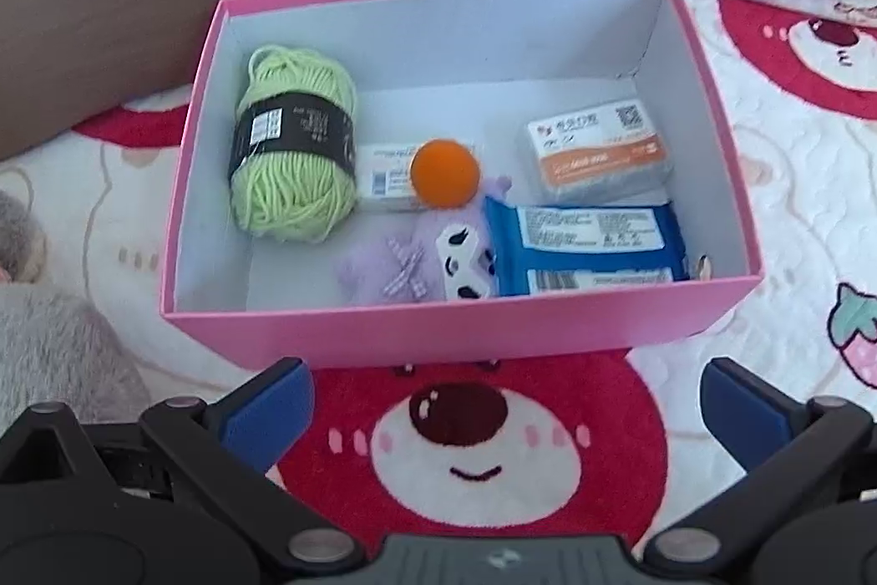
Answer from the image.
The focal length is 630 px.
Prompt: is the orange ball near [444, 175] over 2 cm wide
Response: yes

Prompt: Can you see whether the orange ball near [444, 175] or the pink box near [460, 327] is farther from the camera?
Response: the orange ball

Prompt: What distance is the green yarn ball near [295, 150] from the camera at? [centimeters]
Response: ~33.6 cm

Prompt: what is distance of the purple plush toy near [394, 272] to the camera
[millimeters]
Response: ~337 mm

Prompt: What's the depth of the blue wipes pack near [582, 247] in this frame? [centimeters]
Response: ~36.1 cm

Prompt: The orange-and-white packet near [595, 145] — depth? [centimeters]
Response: ~38.6 cm

